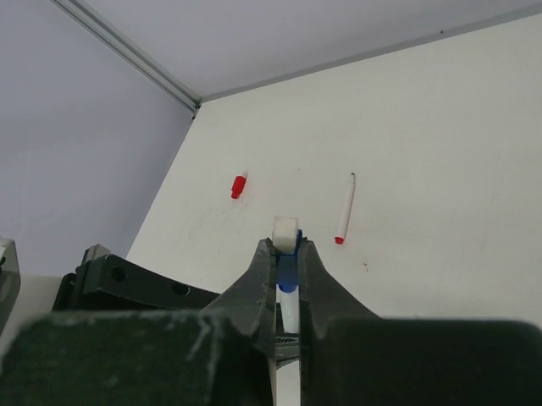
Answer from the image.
1. Would the spot at pixel (259, 79) be farther from the viewpoint than the spot at pixel (248, 274)?
yes
2. Would the spot at pixel (169, 104) be farther from the viewpoint than the spot at pixel (458, 126)?
yes
3. Would the spot at pixel (426, 116) be farther from the viewpoint than the spot at pixel (218, 30)?
no
4. How far away from the viewer does the spot at pixel (353, 58) sit in inches? Round it. Write numbers in words.
twenty-one inches
